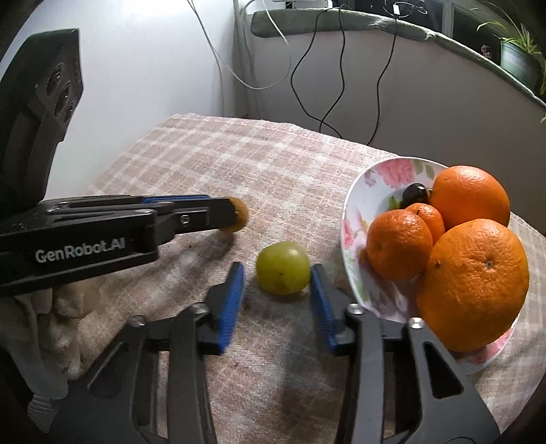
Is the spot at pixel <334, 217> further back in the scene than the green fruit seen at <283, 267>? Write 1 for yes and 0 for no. 1
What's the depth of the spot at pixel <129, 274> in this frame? 13.9 cm
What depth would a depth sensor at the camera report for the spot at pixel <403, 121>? 39.7 cm
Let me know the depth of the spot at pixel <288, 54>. 39.5 cm
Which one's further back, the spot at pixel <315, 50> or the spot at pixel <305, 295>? The spot at pixel <315, 50>
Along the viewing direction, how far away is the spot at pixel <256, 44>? 41.3 cm
